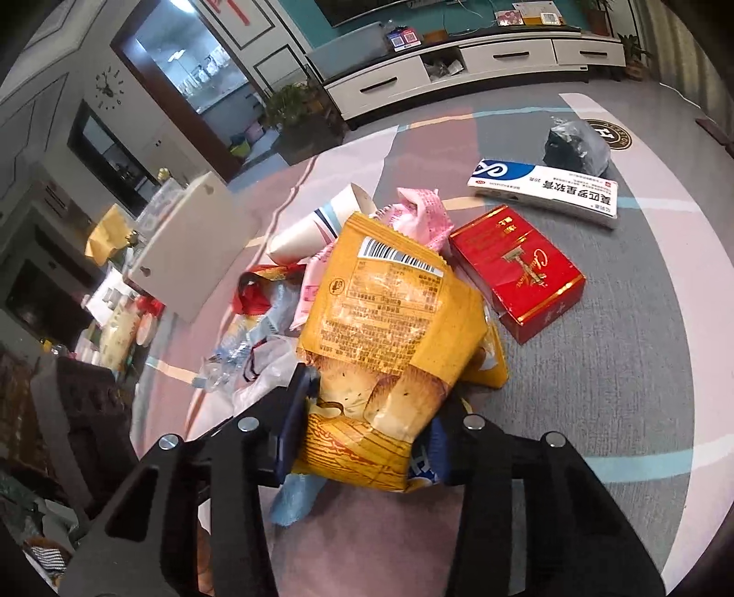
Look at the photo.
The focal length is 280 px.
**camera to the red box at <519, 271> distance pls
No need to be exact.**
0.15 m

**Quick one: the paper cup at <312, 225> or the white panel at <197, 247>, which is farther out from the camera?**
the white panel

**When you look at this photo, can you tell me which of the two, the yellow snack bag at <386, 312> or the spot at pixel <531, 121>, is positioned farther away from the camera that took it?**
the spot at pixel <531, 121>

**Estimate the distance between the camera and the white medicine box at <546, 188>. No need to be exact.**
0.18 m

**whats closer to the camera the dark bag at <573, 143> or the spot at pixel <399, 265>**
the spot at pixel <399, 265>

